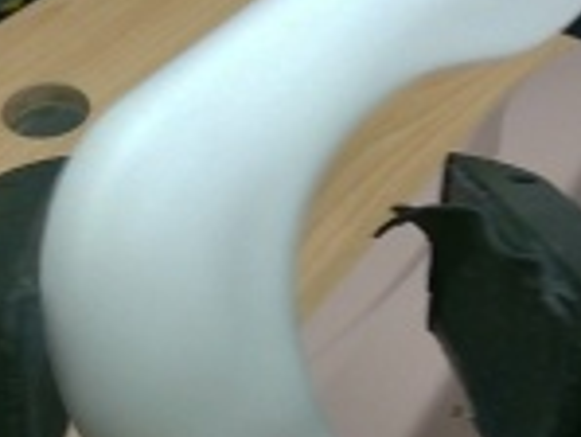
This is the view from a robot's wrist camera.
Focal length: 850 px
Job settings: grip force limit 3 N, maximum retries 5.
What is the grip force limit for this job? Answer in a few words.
3 N

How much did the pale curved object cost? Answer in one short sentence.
I can't tell its price from the photo.

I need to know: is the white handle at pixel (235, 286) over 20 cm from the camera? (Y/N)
N

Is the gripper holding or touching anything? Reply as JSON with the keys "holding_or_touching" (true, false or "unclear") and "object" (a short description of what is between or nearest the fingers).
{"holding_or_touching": "unclear", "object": "smooth curved white object"}

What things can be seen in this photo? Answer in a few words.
Curved white object, dark gripper fingers, wooden surface with a round hole, pinkish surface

